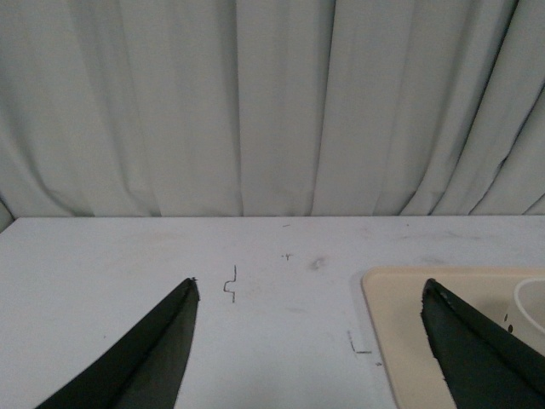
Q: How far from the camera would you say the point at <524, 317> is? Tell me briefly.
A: Its depth is about 30.9 cm.
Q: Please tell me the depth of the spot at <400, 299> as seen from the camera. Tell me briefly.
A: 44.4 cm or so.
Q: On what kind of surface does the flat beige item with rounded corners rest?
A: It rests on a smooth white tabletop with a few dark marks.
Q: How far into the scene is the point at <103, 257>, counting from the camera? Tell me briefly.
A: The depth is 51.8 cm.
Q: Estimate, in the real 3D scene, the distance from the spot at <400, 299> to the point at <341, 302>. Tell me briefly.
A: roughly 7.8 cm
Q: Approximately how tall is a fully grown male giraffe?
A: About five metres
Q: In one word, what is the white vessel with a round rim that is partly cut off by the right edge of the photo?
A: Cup
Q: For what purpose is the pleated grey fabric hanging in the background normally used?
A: It is normally used to cover a window or to screen off an area.
